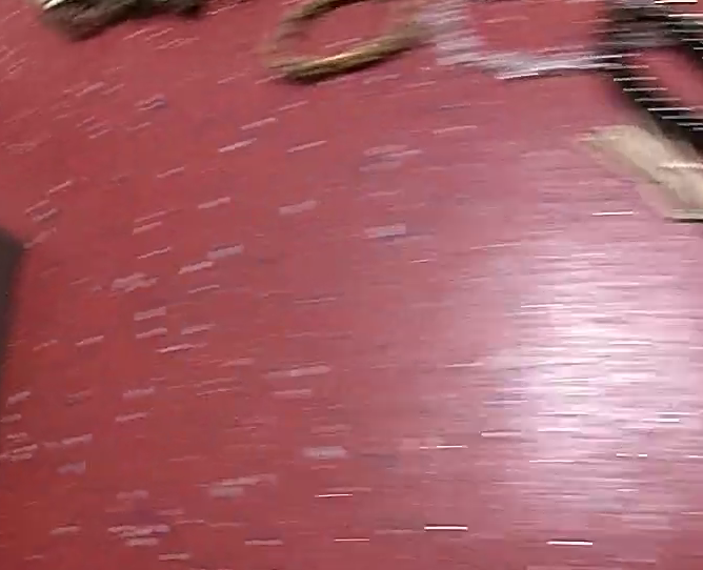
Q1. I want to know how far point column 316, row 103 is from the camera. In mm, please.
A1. 230 mm

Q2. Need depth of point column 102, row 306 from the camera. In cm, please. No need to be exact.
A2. 23 cm

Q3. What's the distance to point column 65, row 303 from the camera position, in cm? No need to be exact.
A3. 24 cm

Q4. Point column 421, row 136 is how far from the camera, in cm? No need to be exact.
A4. 21 cm

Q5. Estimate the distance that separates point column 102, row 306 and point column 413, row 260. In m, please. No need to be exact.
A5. 0.12 m

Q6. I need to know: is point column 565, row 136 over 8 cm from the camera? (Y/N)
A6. Y

